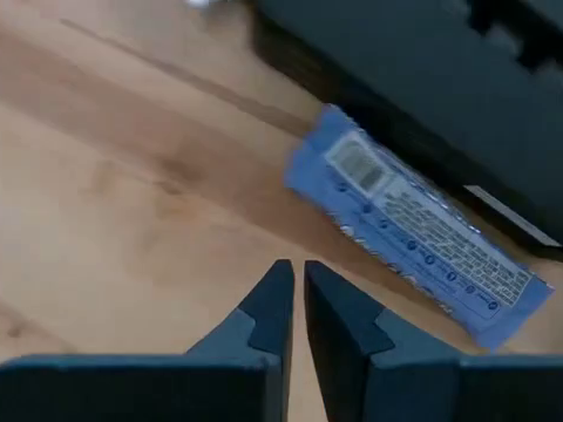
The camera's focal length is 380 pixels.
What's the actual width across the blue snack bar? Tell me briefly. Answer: The blue snack bar measures 35 millimeters across.
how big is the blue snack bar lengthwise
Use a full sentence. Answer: In real life, the blue snack bar is about 124 millimeters long.
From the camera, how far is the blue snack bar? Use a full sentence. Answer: The distance between the camera and the blue snack bar comes out to 153 millimeters.
